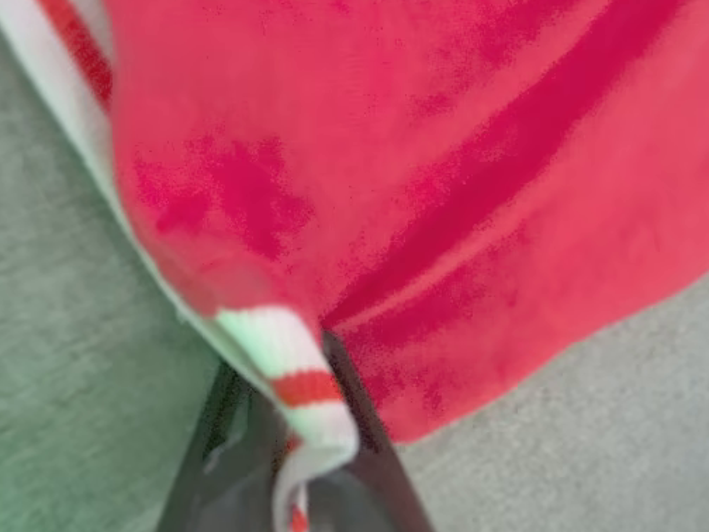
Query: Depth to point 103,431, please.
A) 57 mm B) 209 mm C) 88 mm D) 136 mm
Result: C
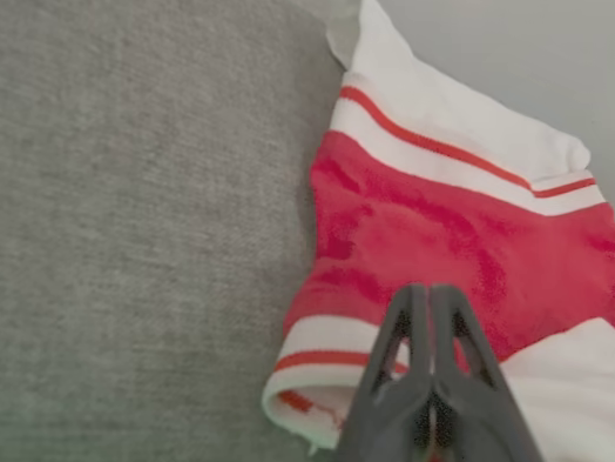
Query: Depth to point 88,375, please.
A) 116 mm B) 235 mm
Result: A
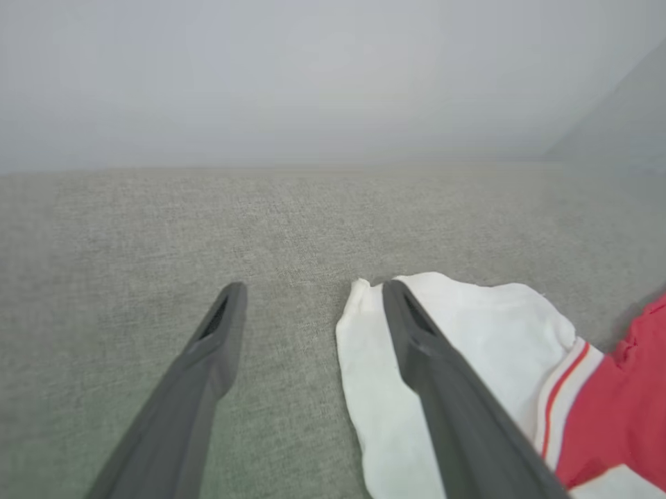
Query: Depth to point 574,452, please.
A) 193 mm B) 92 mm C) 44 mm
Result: A
